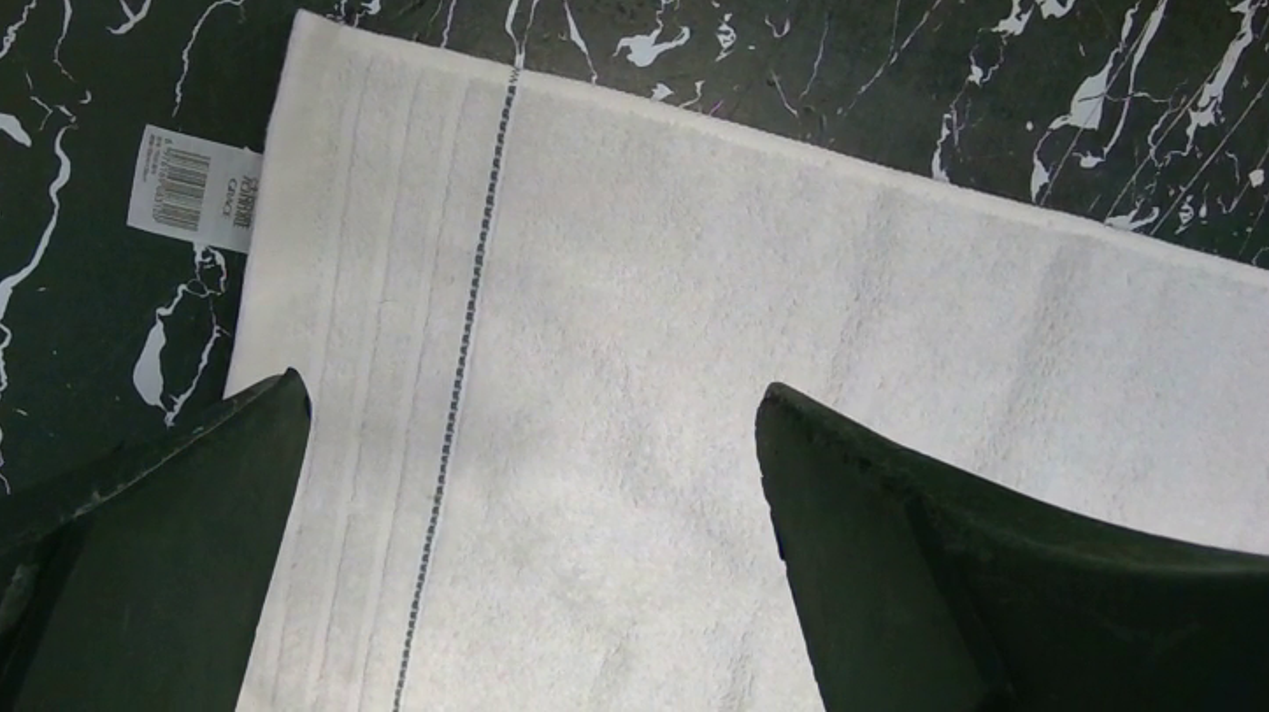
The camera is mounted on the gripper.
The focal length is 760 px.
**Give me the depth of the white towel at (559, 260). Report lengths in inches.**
approximately 9.4 inches

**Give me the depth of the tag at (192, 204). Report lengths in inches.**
approximately 8.6 inches

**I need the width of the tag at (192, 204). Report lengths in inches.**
approximately 1.3 inches

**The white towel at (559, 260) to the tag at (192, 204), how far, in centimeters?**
approximately 11.0 centimeters

